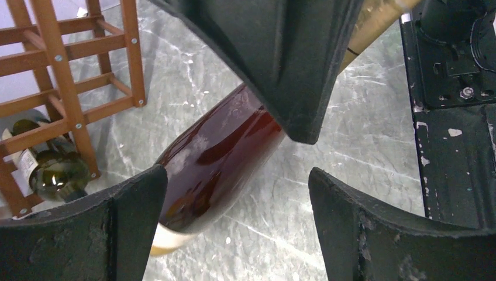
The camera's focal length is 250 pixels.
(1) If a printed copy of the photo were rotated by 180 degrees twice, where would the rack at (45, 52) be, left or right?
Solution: Left.
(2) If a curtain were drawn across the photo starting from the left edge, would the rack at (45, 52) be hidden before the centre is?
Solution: Yes.
